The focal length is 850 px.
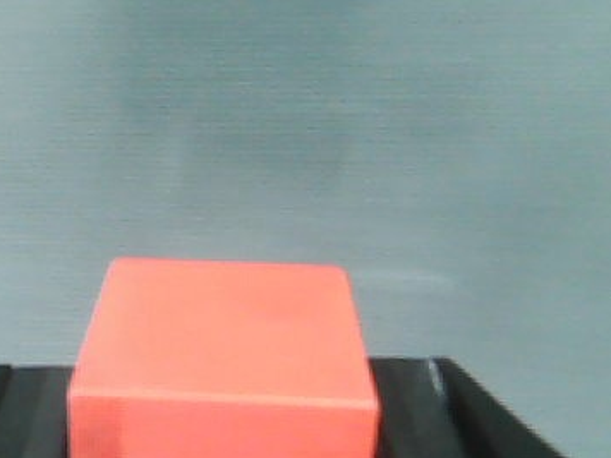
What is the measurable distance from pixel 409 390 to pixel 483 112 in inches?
4.27

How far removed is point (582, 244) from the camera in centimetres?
20.5

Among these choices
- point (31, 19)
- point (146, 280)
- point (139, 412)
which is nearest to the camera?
point (139, 412)

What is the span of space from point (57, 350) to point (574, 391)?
0.121m

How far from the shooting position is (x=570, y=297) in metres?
0.206

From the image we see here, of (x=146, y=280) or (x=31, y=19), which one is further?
(x=31, y=19)

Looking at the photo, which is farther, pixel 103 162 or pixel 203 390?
pixel 103 162

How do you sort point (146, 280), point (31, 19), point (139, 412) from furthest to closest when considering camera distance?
point (31, 19) > point (146, 280) > point (139, 412)

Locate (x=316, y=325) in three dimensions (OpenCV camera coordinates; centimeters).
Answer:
(0.1, 1.2, 11.2)

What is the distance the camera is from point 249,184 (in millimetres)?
197

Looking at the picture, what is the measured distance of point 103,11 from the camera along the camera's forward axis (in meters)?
0.190

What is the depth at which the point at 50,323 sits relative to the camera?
19.7 centimetres

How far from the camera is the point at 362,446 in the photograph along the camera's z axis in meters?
0.099

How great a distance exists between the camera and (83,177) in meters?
0.193

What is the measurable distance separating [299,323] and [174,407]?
0.072 ft

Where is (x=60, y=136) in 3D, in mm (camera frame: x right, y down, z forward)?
(-57, -22, 192)

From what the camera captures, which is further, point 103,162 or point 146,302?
point 103,162

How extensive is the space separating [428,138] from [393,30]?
0.026 meters

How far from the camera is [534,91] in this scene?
0.200 meters

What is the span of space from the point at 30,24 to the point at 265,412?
0.421 feet

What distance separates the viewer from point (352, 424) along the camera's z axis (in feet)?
0.321

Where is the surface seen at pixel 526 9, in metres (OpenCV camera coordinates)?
(0.049, -0.050, 0.197)
